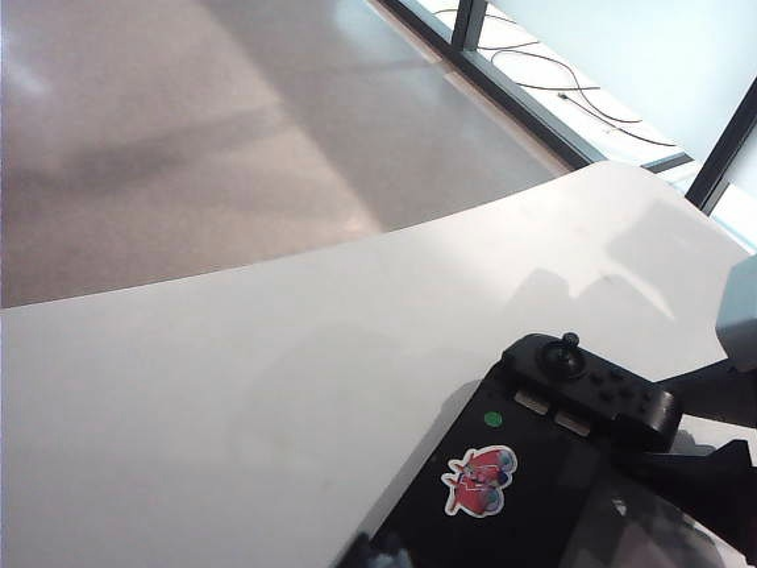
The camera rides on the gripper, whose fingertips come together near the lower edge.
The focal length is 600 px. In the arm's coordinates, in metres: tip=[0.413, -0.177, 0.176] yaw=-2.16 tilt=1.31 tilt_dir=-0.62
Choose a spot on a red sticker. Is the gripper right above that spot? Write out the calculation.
Red sticker: pixel (478, 477)
Going straight down, the gripper lands: below the picture
Gap right in the picture ≈ 0.054 m
Gap up in the picture ≈ 0.121 m
Picture right, in the arm's axes = (cos(yaw), sin(yaw)) = (cos(-2.16), sin(-2.16)) = (-0.556, -0.831)
Picture up, in the arm's axes = (-sin(yaw), cos(yaw)) = (0.831, -0.556)
Move = gap right · picture right + gap up · picture up = 0.054 · (-0.556, -0.831) + 0.121 · (0.831, -0.556) = (0.071, -0.112) m
Target = tip + move = (0.413, -0.177) + (0.071, -0.112) = (0.484, -0.289) m
Distance to move = √(0.071² + (-0.112)²) = 0.133 m
Lined up (within 0.02 m)? 0.133 ≥ 0.02, so no
